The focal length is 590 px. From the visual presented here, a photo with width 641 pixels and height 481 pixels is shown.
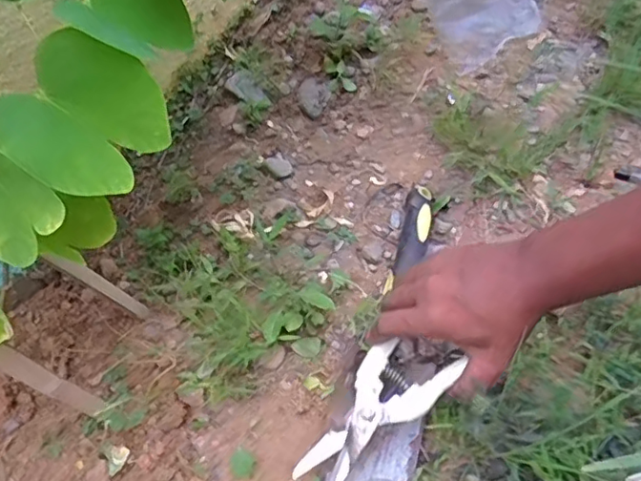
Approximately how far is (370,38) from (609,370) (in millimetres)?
397

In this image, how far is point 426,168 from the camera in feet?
1.953

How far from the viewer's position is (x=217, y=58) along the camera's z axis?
2.043ft

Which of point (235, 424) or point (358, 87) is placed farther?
point (358, 87)

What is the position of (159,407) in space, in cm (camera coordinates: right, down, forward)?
(-13.2, 13.8, 48.0)

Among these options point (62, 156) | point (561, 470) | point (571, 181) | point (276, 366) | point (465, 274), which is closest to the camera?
point (62, 156)

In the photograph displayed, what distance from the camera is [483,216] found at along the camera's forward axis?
0.577 m

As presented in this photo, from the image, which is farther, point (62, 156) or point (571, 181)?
point (571, 181)

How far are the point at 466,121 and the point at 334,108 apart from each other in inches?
5.28

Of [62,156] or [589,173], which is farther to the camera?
[589,173]

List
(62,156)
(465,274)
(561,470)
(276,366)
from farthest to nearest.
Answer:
(276,366) → (561,470) → (465,274) → (62,156)

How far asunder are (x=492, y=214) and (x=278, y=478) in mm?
313

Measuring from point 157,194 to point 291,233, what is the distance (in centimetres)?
13.2

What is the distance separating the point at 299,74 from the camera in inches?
24.52

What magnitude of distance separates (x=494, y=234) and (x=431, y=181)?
0.078m

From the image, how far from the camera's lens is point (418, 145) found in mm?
608

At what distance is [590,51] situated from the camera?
0.651 metres

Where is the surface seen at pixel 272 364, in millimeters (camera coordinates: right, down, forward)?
(-41, 105, 499)

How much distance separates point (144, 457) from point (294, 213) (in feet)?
0.820

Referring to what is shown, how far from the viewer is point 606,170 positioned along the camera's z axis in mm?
597

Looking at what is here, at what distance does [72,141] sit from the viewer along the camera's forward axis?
300 mm

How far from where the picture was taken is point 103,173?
0.297 meters

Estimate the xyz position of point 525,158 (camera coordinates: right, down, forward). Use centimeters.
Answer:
(20.0, -8.0, 58.9)
